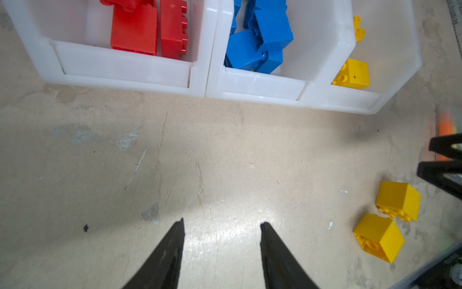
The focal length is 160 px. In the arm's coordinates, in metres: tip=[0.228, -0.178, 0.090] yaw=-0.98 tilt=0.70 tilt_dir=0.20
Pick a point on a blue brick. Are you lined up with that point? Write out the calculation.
Blue brick: pixel (272, 34)
Spot straight below the gripper: (198, 206)
Gap right in the picture ≈ 0.061 m
Gap up in the picture ≈ 0.157 m
Picture right, in the arm's axes = (cos(yaw), sin(yaw)) = (cos(-0.98), sin(-0.98)) = (0.557, -0.830)
Picture up, in the arm's axes = (-sin(yaw), cos(yaw)) = (0.830, 0.557)
Move = gap right · picture right + gap up · picture up = 0.061 · (0.557, -0.830) + 0.157 · (0.830, 0.557) = (0.164, 0.037) m
New position = tip + move = (0.228, -0.178) + (0.164, 0.037) = (0.392, -0.141) m
Distance to move = √(0.164² + 0.037²) = 0.168 m
Lined up (within 0.02 m)? 0.168 ≥ 0.02, so no
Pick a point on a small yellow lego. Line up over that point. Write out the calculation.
Small yellow lego: pixel (377, 234)
Spot straight below the gripper: (198, 206)
Gap right in the picture ≈ 0.227 m
Gap up in the picture ≈ -0.043 m
Picture right, in the arm's axes = (cos(yaw), sin(yaw)) = (cos(-0.98), sin(-0.98)) = (0.557, -0.830)
Picture up, in the arm's axes = (-sin(yaw), cos(yaw)) = (0.830, 0.557)
Move = gap right · picture right + gap up · picture up = 0.227 · (0.557, -0.830) + (-0.043) · (0.830, 0.557) = (0.091, -0.212) m
New position = tip + move = (0.228, -0.178) + (0.091, -0.212) = (0.319, -0.390) m
Distance to move = √(0.091² + (-0.212)²) = 0.231 m
Lined up before moving (within 0.02 m)? 0.231 ≥ 0.02, so no
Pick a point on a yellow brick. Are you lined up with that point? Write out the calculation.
Yellow brick: pixel (352, 77)
Spot straight below the gripper: (198, 206)
Gap right in the picture ≈ 0.193 m
Gap up in the picture ≈ 0.145 m
Picture right, in the arm's axes = (cos(yaw), sin(yaw)) = (cos(-0.98), sin(-0.98)) = (0.557, -0.830)
Picture up, in the arm's axes = (-sin(yaw), cos(yaw)) = (0.830, 0.557)
Move = gap right · picture right + gap up · picture up = 0.193 · (0.557, -0.830) + 0.145 · (0.830, 0.557) = (0.228, -0.079) m
New position = tip + move = (0.228, -0.178) + (0.228, -0.079) = (0.456, -0.257) m
Distance to move = √(0.228² + (-0.079)²) = 0.241 m
Lined up (within 0.02 m)? 0.241 ≥ 0.02, so no
